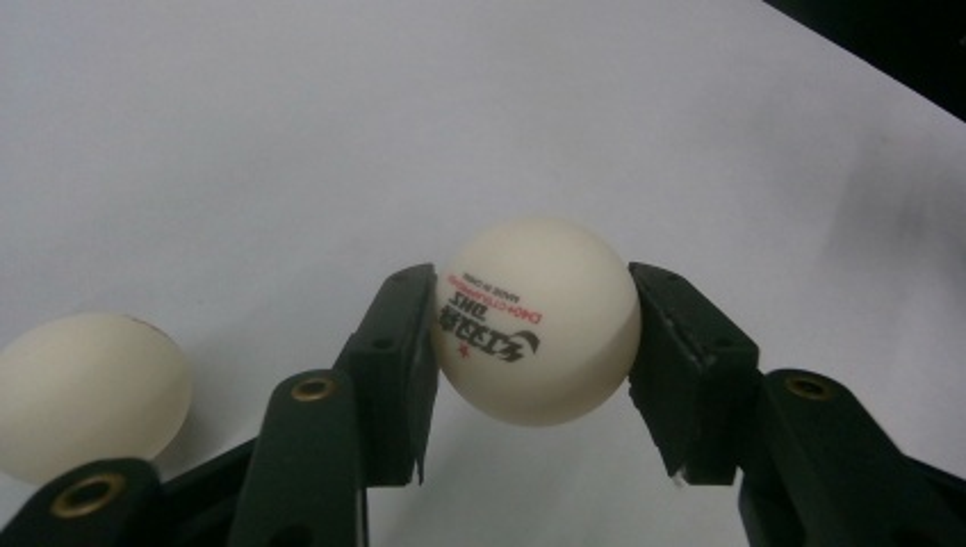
Prompt: If the photo were rotated 180 degrees, which side of the ping-pong ball located at 538,306 would the white table tennis ball located at 94,381 be on, left or right?
Response: right

Prompt: Would an on-camera flash light the ping-pong ball located at 538,306 more strongly than the white table tennis ball located at 94,381?
Response: yes

Prompt: If someone wrongly assumed the white table tennis ball located at 94,381 and the ping-pong ball located at 538,306 were equally far from the camera, would they overestimate or underestimate how big the white table tennis ball located at 94,381 is compared with the ping-pong ball located at 538,306?
Response: underestimate

Prompt: If the white table tennis ball located at 94,381 got shoved away from the ping-pong ball located at 538,306, would it move to the right from the camera's view?
Response: no

